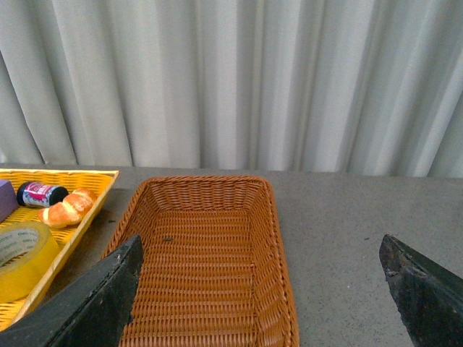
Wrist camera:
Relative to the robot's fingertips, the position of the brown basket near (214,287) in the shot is lower.
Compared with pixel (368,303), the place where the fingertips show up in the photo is higher.
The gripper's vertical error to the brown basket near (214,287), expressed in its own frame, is 26.4 centimeters down.
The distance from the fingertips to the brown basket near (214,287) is 32.9 centimeters.
